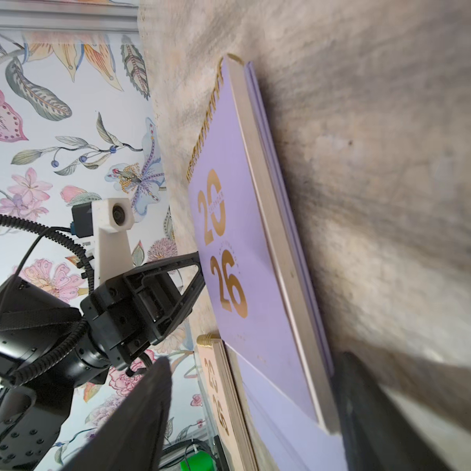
Measured from the fingertips, the lilac cover located at (x=260, y=336) is 3.1 cm away.
